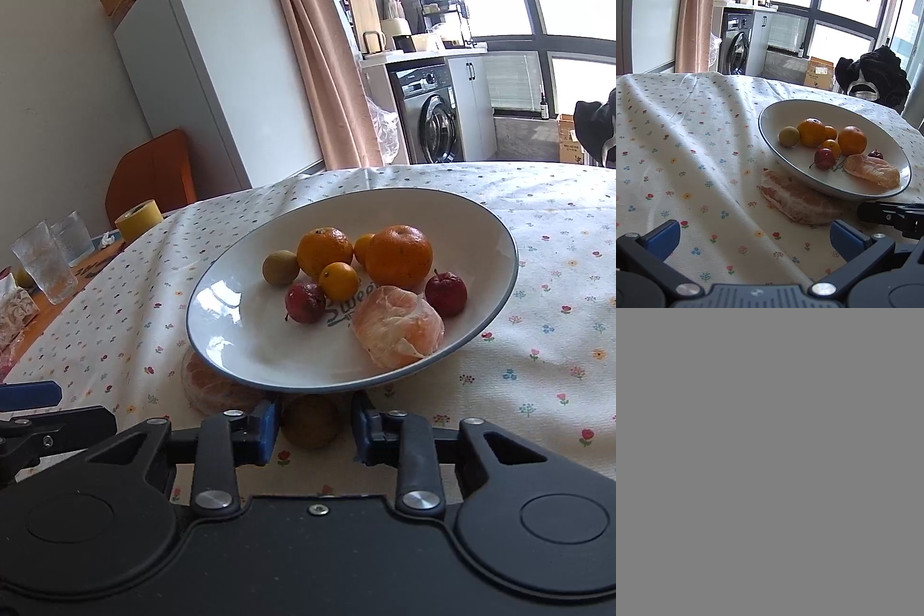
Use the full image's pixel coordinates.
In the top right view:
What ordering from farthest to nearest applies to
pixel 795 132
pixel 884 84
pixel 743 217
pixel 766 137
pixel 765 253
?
pixel 884 84 > pixel 795 132 > pixel 766 137 > pixel 743 217 > pixel 765 253

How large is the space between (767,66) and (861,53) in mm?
1201

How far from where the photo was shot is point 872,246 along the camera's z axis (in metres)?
0.086

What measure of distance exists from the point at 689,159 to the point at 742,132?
0.098 metres

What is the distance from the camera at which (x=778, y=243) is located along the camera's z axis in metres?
0.188

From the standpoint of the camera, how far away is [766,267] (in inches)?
6.40

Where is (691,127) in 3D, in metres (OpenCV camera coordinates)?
(-0.107, -0.037, 0.303)

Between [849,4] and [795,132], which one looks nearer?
[795,132]

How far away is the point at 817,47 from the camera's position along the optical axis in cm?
265.6

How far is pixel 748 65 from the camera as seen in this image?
2.233 metres

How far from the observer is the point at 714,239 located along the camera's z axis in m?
0.178

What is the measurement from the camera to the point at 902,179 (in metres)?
0.246

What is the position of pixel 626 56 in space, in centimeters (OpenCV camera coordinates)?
(-57.7, -41.1, 75.6)

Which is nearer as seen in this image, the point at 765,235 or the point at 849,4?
the point at 765,235

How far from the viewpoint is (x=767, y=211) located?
21.3cm

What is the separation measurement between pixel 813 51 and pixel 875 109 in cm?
247.6

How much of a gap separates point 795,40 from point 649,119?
9.166ft
